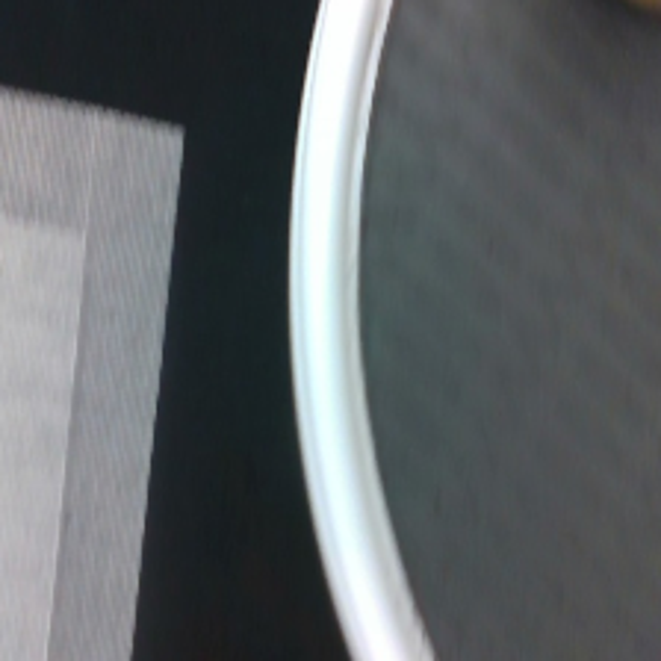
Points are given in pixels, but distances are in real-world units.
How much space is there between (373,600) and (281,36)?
0.230m

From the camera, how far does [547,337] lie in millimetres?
198

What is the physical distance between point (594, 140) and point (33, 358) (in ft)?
0.918

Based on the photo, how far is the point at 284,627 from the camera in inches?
14.51

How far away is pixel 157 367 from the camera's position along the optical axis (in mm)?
365

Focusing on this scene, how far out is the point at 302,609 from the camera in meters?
0.369

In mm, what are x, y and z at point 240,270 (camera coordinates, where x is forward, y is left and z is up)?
(366, 51, 21)

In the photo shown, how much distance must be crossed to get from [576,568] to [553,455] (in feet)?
0.070

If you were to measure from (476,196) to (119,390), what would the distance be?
0.751 feet

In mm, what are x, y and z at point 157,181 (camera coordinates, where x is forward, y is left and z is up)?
(364, 92, 50)

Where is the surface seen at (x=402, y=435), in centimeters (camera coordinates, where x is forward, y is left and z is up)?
(19.4, -1.7, -1.9)

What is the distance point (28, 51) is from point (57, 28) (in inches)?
0.65

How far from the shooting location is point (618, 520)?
0.657 ft

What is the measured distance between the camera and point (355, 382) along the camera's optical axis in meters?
0.192

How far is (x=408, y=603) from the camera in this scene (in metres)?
0.194

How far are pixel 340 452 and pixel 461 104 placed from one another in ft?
0.229

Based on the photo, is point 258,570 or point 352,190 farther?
point 258,570

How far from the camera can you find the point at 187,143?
36.5 cm

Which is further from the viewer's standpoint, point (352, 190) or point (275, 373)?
point (275, 373)

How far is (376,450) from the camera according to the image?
0.194 meters

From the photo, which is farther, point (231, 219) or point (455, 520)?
point (231, 219)
